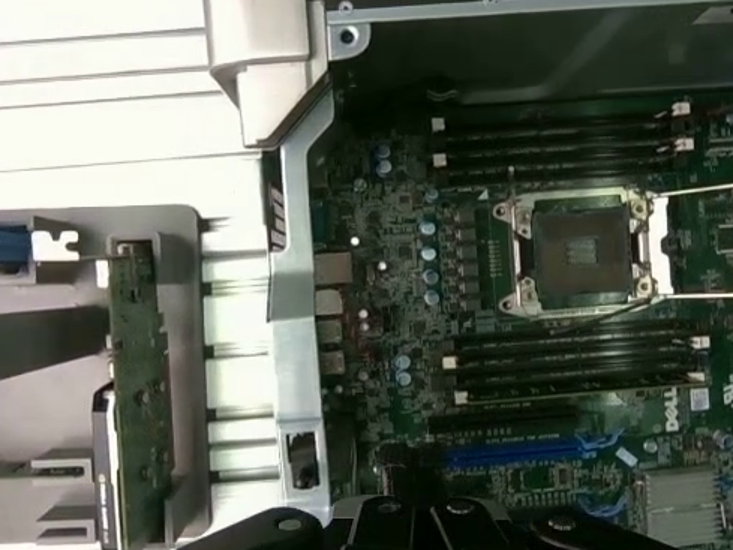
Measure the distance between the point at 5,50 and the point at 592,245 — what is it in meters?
0.38

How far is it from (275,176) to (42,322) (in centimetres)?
16.4

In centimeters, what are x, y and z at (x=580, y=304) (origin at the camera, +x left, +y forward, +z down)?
(-12.8, 35.0, 1.8)

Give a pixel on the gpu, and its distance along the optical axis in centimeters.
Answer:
(143,370), 31.6 centimeters

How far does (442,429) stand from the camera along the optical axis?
348 mm

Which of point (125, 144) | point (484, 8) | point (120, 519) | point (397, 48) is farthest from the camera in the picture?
point (125, 144)

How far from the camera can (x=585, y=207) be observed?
1.154ft

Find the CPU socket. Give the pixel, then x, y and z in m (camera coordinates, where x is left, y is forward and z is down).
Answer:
[571,257], at (-0.123, 0.350, -0.011)

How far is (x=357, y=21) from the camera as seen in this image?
8.03 inches

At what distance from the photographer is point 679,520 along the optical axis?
345mm

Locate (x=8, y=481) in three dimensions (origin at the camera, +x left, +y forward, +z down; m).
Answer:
(0.223, 0.366, 0.129)

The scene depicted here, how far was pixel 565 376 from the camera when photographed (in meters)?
0.35

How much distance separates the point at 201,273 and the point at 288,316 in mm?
186

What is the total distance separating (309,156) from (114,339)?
0.14 meters

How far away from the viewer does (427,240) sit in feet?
1.15

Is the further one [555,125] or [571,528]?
[555,125]

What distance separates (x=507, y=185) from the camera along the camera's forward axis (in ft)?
1.15

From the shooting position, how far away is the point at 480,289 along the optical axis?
0.35 m

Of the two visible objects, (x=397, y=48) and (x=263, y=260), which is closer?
(x=397, y=48)
